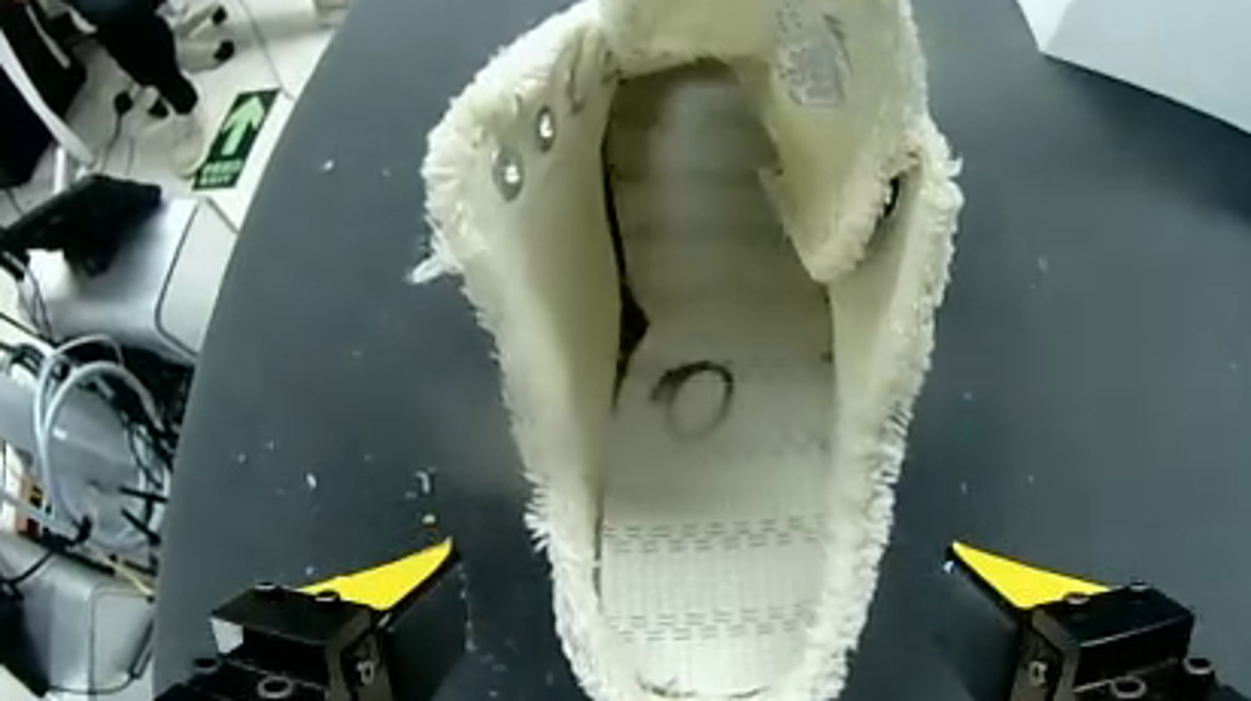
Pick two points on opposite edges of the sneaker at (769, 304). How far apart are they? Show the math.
Actual span ≈ 8.9 cm
Edges: (508, 406), (952, 233)
Apparent span = √((952 − 508)² + (406 − 233)²) = 477 px
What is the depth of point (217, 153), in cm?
111.3
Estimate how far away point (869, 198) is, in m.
0.117
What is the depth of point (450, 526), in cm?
17.1
